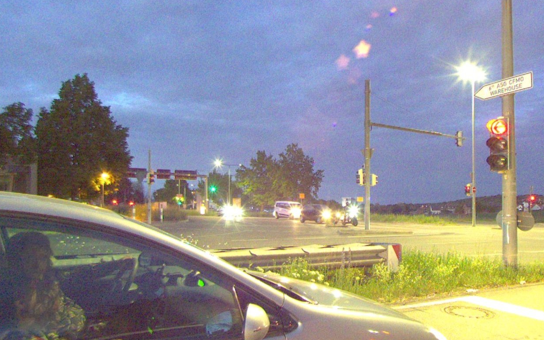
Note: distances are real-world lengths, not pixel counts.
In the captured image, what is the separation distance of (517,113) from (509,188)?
1618 millimetres

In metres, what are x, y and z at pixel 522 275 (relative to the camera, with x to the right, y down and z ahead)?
(5.20, 2.09, 8.56)

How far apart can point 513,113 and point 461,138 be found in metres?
19.5

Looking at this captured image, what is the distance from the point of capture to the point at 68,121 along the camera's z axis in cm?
4039

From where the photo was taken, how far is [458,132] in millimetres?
28179

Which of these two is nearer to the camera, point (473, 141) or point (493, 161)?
point (493, 161)

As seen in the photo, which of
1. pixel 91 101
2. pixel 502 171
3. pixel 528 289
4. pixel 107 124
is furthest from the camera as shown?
pixel 91 101

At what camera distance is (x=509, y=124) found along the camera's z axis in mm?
9477

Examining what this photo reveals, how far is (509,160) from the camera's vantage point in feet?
30.9

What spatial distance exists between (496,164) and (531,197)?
1738 inches

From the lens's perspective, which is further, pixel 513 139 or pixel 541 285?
pixel 513 139

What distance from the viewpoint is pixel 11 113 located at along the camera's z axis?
31775 millimetres

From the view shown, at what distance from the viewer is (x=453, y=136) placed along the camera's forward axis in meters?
27.4

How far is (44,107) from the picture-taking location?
41454 millimetres

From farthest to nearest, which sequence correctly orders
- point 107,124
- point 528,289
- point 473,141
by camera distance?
point 107,124, point 473,141, point 528,289

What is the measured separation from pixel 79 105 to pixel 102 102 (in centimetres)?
199

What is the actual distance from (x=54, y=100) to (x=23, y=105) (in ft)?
37.8

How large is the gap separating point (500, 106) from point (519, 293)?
14.4ft

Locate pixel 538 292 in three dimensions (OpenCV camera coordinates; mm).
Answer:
(4672, 2055, 7189)

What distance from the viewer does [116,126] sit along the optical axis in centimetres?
4530

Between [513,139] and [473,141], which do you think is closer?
[513,139]

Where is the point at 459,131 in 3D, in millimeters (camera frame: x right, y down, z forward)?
(12457, -2435, 28409)

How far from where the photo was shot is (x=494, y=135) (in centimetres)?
955
